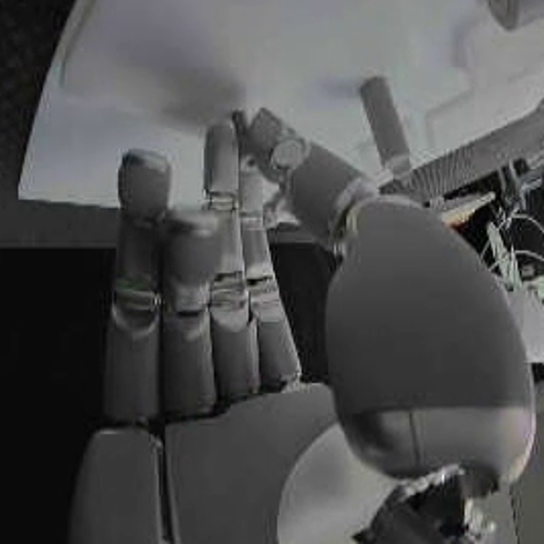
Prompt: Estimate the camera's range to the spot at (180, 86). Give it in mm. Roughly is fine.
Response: Looks like 98 mm.

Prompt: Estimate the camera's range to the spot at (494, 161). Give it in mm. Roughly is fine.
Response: Looks like 465 mm.

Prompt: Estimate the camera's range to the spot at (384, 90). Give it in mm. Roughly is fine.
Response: Looks like 120 mm.

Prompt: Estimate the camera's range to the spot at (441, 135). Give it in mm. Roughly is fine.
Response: Looks like 242 mm.

